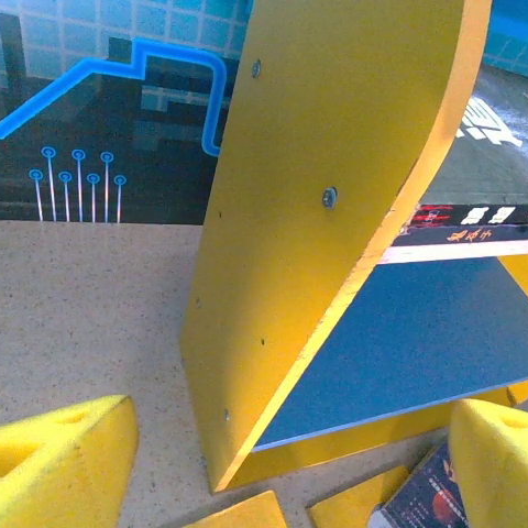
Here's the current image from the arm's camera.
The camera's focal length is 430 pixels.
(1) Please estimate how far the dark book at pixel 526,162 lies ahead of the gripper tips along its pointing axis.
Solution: It's 6.4 in.
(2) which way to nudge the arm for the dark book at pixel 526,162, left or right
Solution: Right, as far as I can tell.
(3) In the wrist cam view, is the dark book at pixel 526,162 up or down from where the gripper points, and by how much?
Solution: Shift 0.7 in up to line up.
